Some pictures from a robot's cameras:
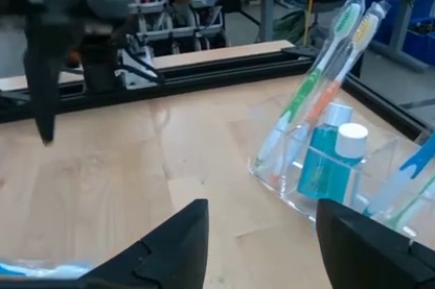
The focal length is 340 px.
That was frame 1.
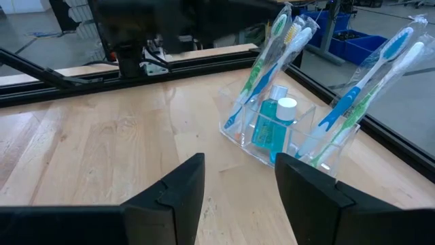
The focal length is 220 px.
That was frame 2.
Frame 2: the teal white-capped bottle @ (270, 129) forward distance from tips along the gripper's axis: 17 cm
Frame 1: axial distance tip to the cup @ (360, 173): 16 cm
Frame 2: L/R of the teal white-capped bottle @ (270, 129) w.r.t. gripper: right
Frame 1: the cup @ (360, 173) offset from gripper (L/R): 10 cm to the right
